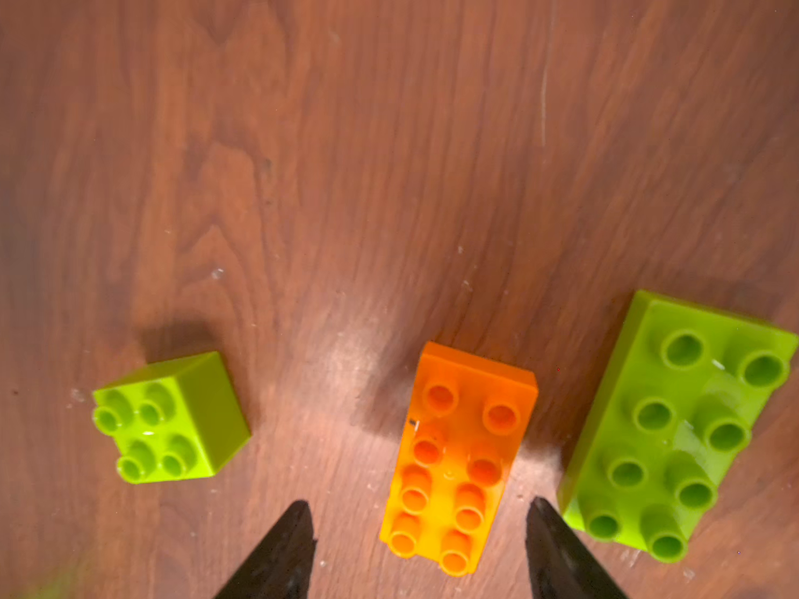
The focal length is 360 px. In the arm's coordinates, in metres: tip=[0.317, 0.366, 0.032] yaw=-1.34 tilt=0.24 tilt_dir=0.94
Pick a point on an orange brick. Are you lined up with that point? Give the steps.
Orange brick: at (473, 397)
Spot straight below the gripper: (430, 507)
Offset right in the picture ~ 0.010 m
Offset up in the picture ~ 0.031 m
Picture right, in the arm's axes = (cos(yaw), sin(yaw)) = (cos(-1.34), sin(-1.34)) = (0.229, -0.973)
Picture up, in the arm's axes = (-sin(yaw), cos(yaw)) = (0.973, 0.229)
Move = offset right * picture right + offset up * picture up = 0.010 * (0.229, -0.973) + 0.031 * (0.973, 0.229) = (0.032, -0.003) m
Goal = tip + move = (0.317, 0.366) + (0.032, -0.003) = (0.349, 0.363) m
Distance to move = sqrt(0.032**2 + (-0.003)**2) = 0.032 m
Lined up (within 0.02 m)? 0.032 >= 0.02, so no
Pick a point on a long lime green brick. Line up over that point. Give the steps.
Long lime green brick: at (699, 366)
Spot straight below the gripper: (430, 507)
Offset right in the picture ~ 0.060 m
Offset up in the picture ~ 0.042 m
Picture right, in the arm's axes = (cos(yaw), sin(yaw)) = (cos(-1.34), sin(-1.34)) = (0.229, -0.973)
Picture up, in the arm's axes = (-sin(yaw), cos(yaw)) = (0.973, 0.229)
Move = offset right * picture right + offset up * picture up = 0.060 * (0.229, -0.973) + 0.042 * (0.973, 0.229) = (0.055, -0.049) m
Goal = tip + move = (0.317, 0.366) + (0.055, -0.049) = (0.372, 0.317) m
Distance to move = sqrt(0.055**2 + (-0.049)**2) = 0.074 m
Already lined up (within 0.02 m)? 0.074 >= 0.02, so no
